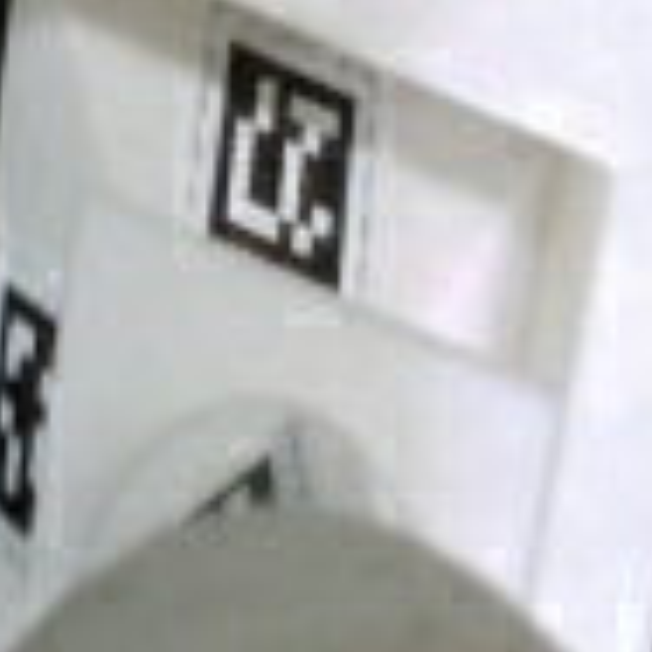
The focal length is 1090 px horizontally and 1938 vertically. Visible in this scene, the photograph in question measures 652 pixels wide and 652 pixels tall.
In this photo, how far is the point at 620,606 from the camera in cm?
17.1

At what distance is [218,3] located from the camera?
170 mm

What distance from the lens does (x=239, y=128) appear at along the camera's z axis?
0.555ft

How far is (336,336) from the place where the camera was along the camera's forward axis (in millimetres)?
127

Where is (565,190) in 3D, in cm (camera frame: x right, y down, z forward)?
(3.6, -1.2, 17.6)

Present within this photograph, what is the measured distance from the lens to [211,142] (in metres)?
0.17

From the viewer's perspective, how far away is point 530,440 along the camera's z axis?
0.13 metres

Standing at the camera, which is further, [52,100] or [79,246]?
[52,100]

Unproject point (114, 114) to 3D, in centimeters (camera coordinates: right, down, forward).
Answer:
(-3.2, -1.8, 16.4)

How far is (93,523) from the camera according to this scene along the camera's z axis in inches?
4.86

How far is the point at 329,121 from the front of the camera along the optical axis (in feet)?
0.57

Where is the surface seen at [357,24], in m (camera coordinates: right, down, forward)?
(0.004, -0.023, 0.155)

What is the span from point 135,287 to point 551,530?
2.92 inches

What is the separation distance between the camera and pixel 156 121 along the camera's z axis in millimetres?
166

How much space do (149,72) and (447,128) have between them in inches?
1.86

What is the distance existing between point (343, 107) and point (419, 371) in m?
0.05

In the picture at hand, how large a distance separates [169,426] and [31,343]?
5.3 centimetres

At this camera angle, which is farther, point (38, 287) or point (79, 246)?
point (38, 287)

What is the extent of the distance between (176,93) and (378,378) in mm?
53

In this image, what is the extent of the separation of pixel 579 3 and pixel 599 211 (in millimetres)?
18

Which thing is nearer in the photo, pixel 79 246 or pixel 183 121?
pixel 79 246
